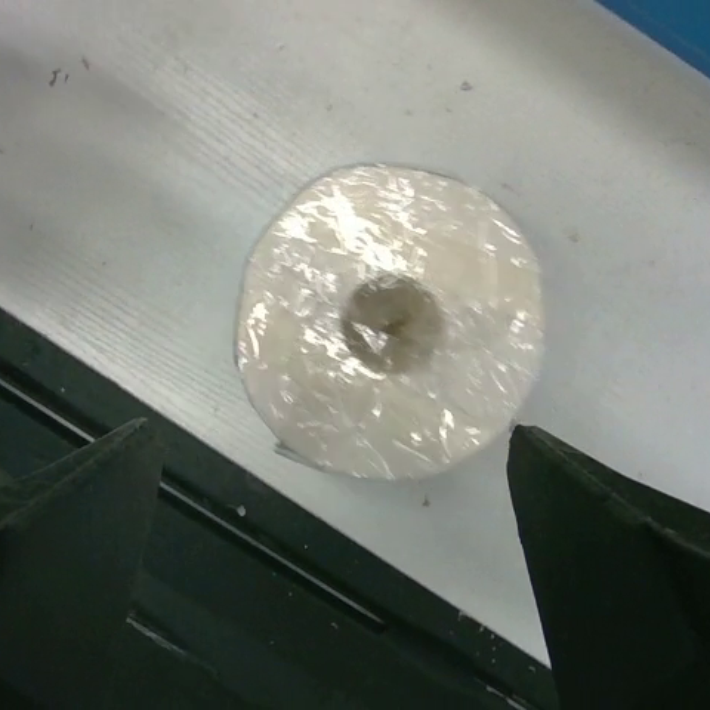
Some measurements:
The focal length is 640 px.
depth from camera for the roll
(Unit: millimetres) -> 222 mm
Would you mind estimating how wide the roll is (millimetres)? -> 106 mm
